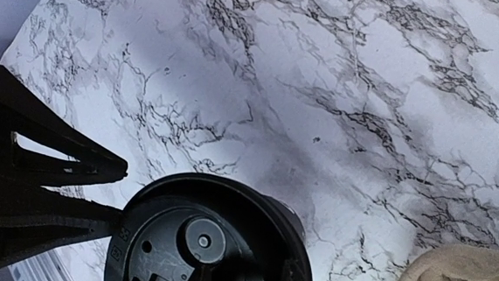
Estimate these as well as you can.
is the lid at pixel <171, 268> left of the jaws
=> Yes.
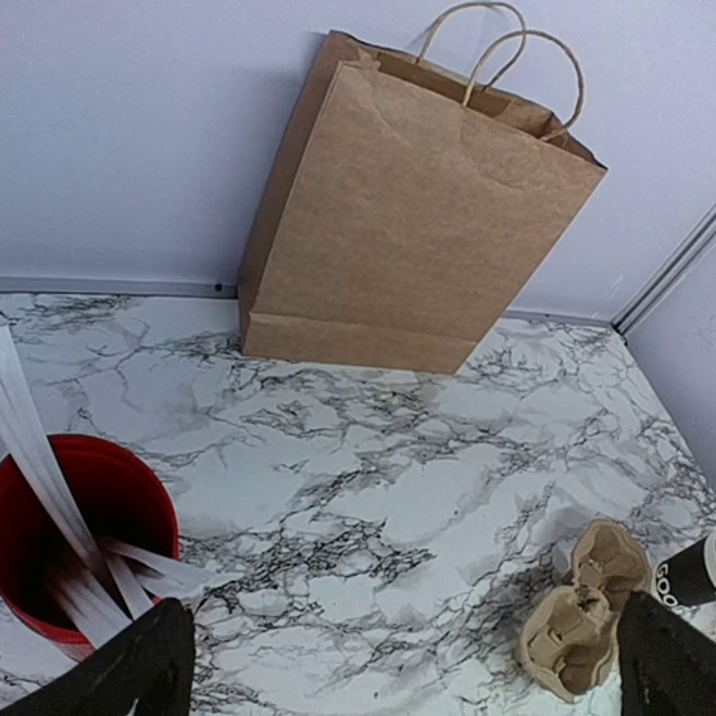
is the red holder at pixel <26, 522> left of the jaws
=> Yes.
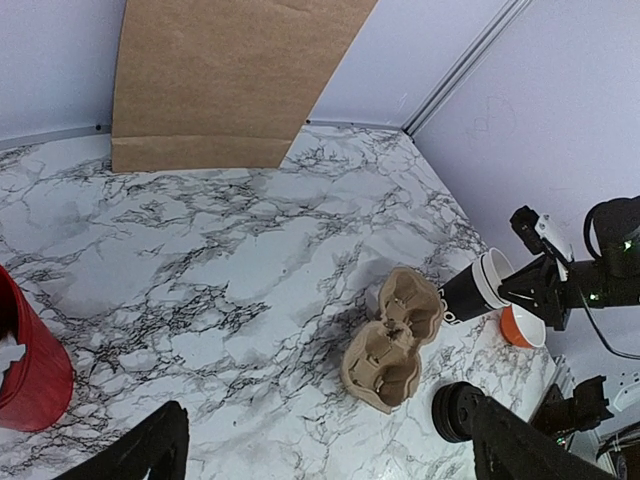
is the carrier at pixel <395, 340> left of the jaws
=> No.
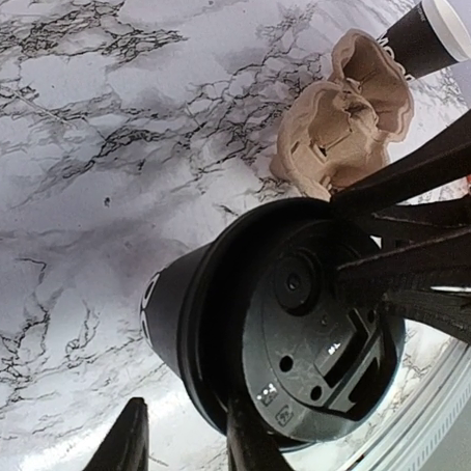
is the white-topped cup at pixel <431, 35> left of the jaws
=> No.
